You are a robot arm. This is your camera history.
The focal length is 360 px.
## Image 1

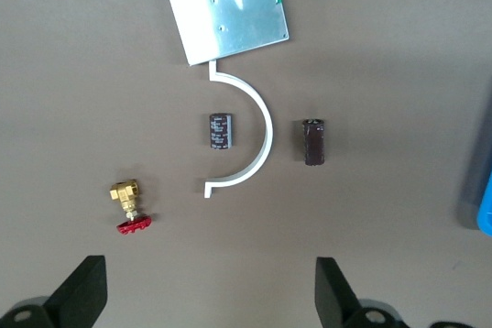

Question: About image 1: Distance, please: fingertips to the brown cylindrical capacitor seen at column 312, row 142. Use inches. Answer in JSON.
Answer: {"result_in": 14.0}

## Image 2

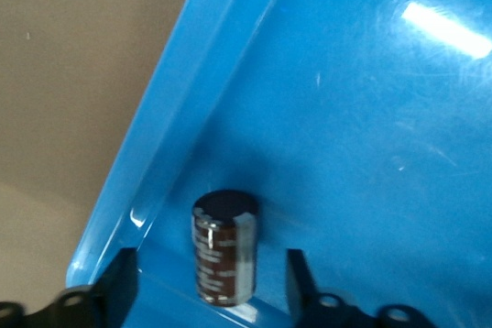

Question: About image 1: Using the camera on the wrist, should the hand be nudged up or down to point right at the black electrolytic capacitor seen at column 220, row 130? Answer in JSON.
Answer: {"result": "up"}

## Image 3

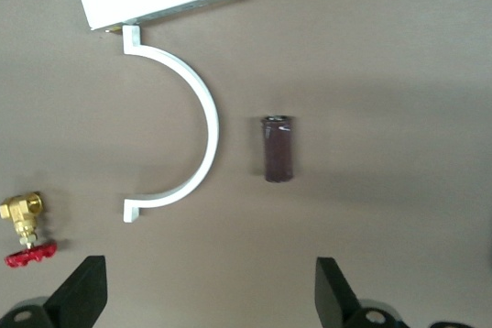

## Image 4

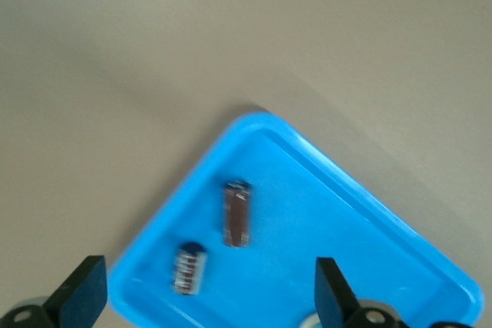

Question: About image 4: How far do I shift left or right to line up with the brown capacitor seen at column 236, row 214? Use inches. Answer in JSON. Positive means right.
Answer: {"right_in": 0.5}

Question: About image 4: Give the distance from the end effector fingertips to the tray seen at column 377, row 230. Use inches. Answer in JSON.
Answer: {"result_in": 10.7}

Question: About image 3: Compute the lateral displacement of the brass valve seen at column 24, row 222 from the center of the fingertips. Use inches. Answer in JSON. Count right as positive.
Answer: {"right_in": -8.5}

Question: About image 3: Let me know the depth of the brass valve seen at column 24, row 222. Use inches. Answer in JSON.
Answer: {"result_in": 15.1}

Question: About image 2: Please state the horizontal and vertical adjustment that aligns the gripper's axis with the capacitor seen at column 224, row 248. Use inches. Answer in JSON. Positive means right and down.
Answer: {"right_in": 0.3, "down_in": -0.8}

